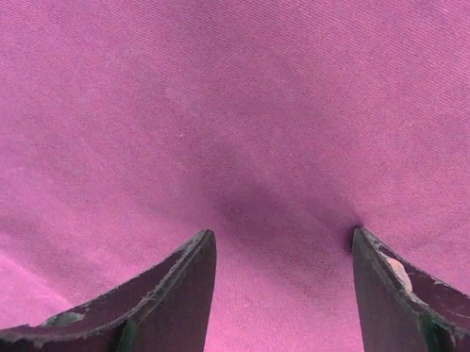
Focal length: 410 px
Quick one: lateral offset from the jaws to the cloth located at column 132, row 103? 5.1 centimetres to the left
